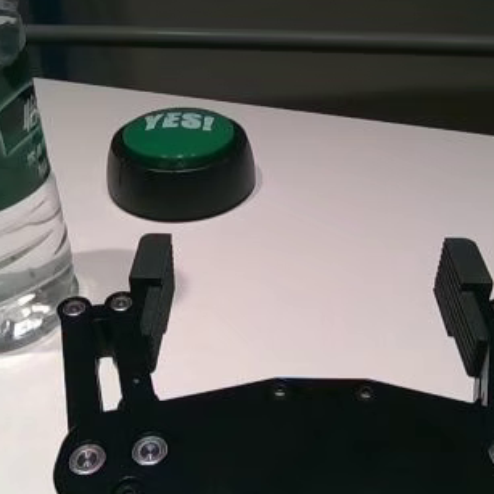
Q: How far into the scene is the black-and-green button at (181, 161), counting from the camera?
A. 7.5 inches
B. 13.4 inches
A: B.
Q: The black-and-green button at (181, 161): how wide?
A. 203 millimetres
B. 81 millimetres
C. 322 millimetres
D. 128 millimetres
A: B.
